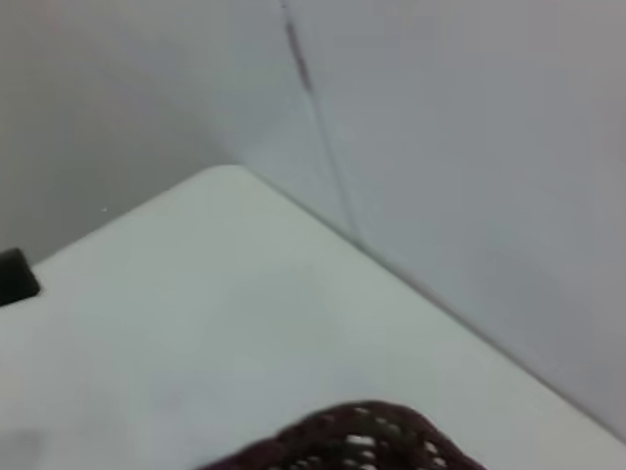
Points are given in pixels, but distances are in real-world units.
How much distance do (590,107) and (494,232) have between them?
11.7 centimetres

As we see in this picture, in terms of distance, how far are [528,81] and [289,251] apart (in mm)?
303

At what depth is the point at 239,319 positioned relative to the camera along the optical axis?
612 millimetres

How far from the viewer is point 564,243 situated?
410 millimetres

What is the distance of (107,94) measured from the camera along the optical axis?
0.946 m

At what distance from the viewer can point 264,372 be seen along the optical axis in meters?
0.565

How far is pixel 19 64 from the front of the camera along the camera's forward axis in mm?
959

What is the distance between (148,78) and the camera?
0.809m

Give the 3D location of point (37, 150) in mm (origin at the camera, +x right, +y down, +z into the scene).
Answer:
(-290, -89, 1002)

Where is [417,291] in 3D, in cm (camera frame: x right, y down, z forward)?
(6.3, 3.4, 58.4)

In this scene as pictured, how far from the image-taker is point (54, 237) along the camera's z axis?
41.35 inches

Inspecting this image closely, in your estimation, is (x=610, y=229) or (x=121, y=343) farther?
(x=121, y=343)

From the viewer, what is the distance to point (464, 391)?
51.3cm

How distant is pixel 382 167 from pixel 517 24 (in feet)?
0.568

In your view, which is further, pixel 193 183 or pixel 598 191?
pixel 193 183

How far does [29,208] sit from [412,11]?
0.703 metres

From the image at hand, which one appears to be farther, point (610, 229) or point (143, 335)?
point (143, 335)

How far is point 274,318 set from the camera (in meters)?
0.603

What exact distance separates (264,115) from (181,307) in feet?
0.458

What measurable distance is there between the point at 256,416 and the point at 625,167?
0.878 feet

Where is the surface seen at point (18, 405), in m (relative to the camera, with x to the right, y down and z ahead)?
(-0.188, 0.109, 0.609)
